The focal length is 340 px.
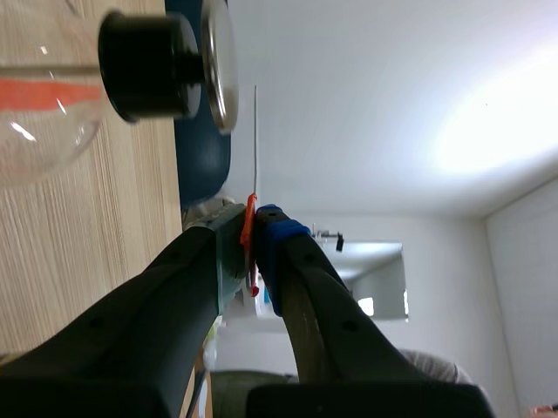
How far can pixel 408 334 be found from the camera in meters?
2.412

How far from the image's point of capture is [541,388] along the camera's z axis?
2029mm

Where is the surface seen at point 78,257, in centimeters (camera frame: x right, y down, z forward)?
(-17.4, 4.2, 28.5)

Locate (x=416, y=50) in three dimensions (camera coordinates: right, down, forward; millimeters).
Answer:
(447, -531, 1139)

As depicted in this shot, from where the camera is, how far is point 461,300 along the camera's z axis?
96.66 inches

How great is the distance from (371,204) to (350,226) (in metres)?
0.301

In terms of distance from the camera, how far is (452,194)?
223.0 centimetres

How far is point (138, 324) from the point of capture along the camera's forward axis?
0.214ft

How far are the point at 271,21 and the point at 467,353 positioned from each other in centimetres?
244.4

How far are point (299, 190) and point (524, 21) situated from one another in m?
1.424

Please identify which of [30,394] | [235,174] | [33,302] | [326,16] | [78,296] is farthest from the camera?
[235,174]

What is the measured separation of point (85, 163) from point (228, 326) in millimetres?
2224

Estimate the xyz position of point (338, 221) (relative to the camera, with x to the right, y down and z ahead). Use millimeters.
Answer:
(428, 113, 2667)

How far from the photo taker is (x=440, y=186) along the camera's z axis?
213.2cm

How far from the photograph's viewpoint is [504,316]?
2363 mm

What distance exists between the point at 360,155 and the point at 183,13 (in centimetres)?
138.9

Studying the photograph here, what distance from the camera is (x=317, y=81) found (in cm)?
128.6

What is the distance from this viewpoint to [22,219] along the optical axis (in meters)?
0.224

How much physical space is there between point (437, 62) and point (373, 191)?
1106 mm

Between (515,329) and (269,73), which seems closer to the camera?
(269,73)

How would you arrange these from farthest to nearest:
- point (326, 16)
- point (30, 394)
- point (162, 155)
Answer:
point (326, 16), point (162, 155), point (30, 394)

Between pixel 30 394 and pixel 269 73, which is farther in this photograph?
pixel 269 73
